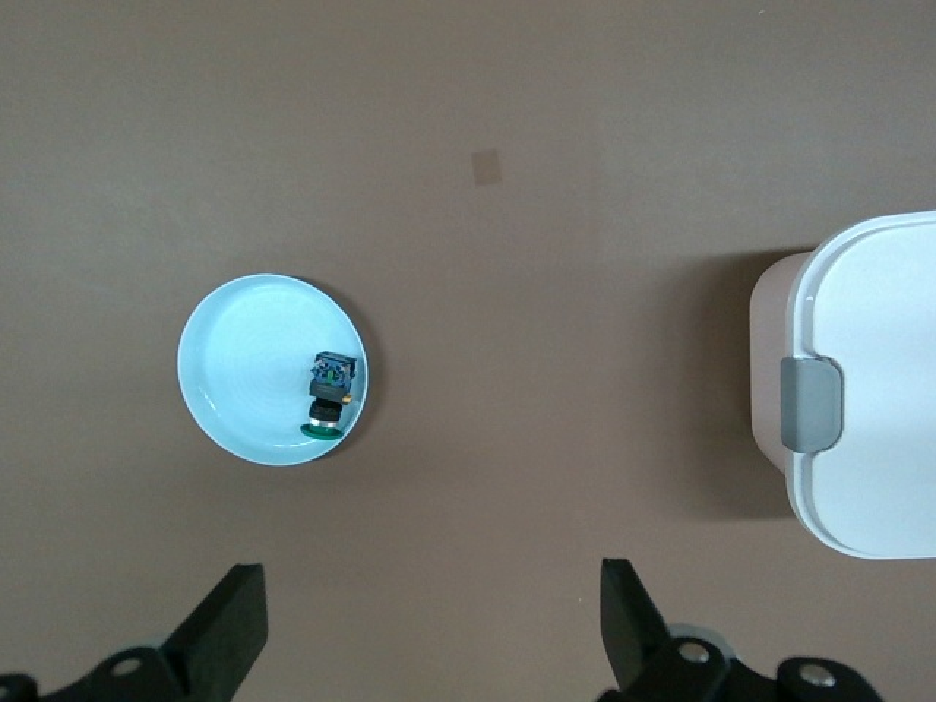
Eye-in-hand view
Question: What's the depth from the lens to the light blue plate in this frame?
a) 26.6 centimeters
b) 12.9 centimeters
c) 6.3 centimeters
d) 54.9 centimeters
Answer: d)

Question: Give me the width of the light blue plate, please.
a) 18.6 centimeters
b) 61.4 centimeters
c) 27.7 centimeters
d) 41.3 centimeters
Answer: a)

